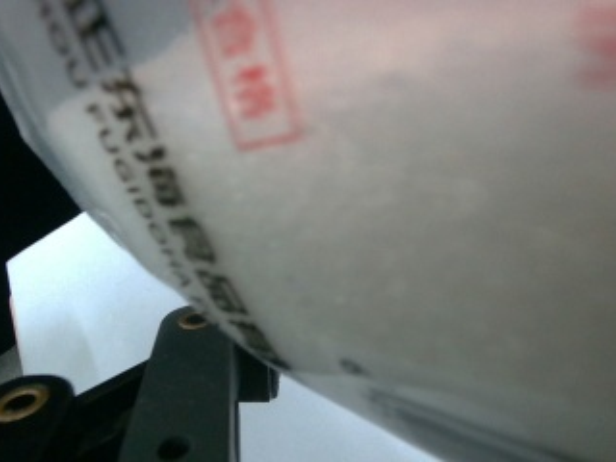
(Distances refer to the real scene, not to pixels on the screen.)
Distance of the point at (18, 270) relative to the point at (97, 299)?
11.4 centimetres

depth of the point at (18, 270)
34.8 centimetres

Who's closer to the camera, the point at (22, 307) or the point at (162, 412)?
the point at (162, 412)

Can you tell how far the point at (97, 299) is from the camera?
28.7 centimetres

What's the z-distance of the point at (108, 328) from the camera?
26.4 centimetres

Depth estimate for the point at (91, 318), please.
27.6 centimetres

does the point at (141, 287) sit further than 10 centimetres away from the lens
yes

